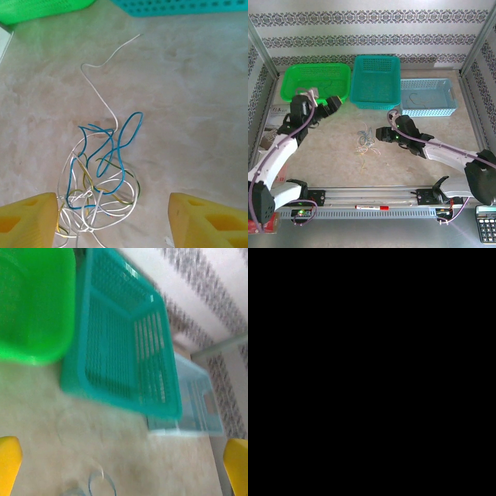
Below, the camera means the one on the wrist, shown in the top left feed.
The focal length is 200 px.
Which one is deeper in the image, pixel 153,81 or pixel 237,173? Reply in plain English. It's pixel 153,81.
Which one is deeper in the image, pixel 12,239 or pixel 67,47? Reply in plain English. It's pixel 67,47.
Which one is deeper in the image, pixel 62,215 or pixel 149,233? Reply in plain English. It's pixel 62,215.
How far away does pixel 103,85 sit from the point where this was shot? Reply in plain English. It's 26.0 centimetres away.
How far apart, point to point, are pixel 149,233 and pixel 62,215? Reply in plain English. About 10.5 centimetres, straight-line.
